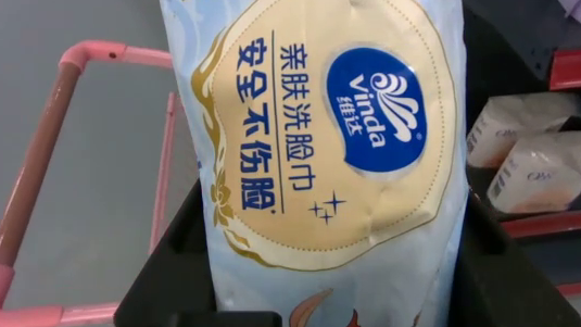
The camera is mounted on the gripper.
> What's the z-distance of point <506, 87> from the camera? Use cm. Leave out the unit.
79.2
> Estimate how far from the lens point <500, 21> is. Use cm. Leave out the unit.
44.7
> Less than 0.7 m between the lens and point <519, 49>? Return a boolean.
true
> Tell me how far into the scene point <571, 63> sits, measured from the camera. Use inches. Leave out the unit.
15.4
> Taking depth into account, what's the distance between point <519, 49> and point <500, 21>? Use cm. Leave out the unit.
5.0
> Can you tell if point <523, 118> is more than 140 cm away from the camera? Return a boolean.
false
